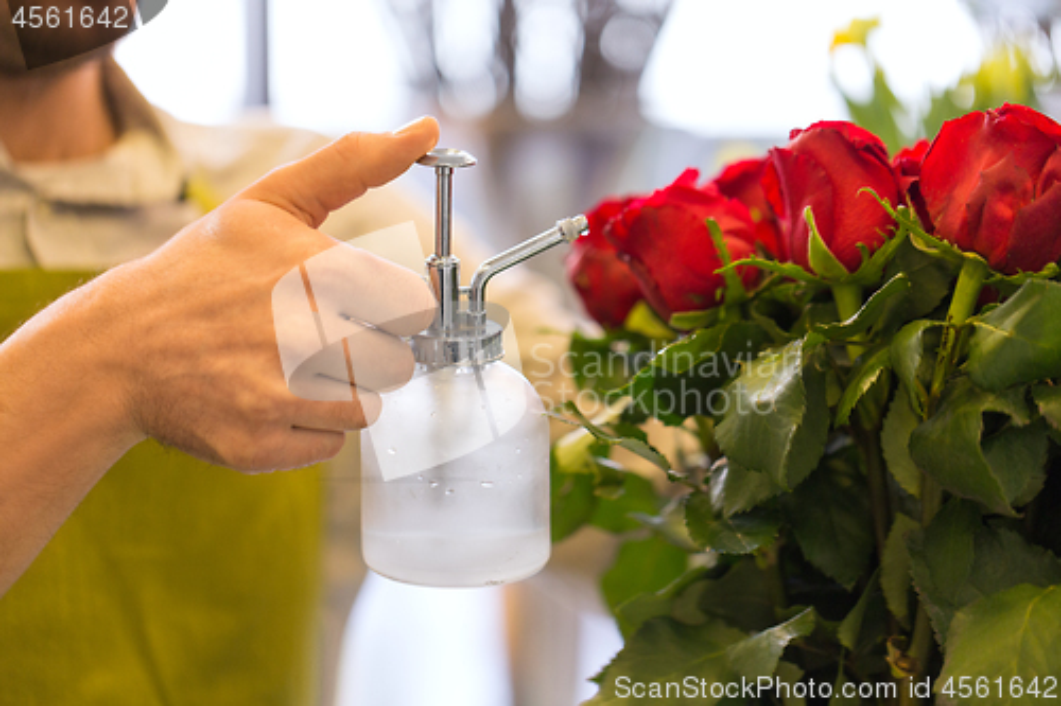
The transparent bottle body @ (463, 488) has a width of 0.074 metres.
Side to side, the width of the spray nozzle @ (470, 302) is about 0.061 metres.
